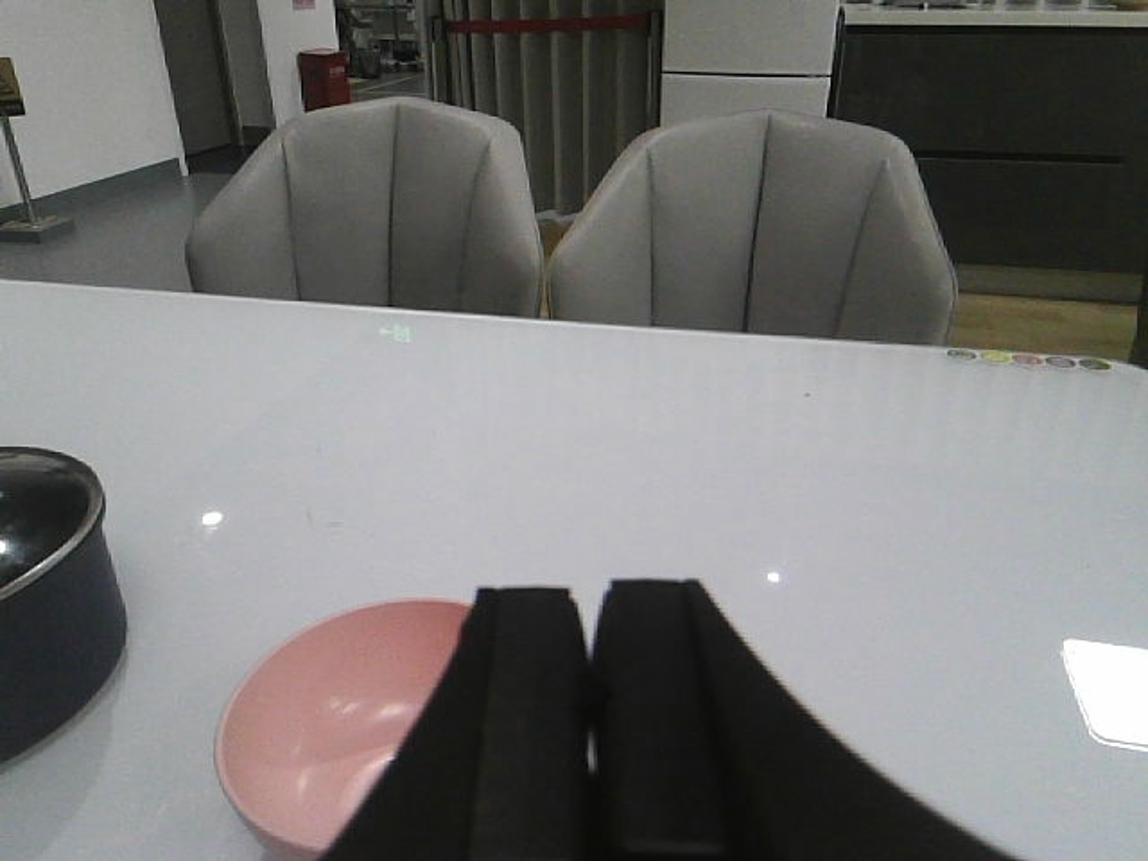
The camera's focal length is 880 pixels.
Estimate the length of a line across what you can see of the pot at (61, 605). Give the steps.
True size ≈ 14.5 cm
Edge pixels: (62, 454), (62, 723)
Apparent size = 723 - 454 = 269 px
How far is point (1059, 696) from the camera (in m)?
0.441
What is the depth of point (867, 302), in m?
1.042
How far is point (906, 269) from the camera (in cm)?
99.7
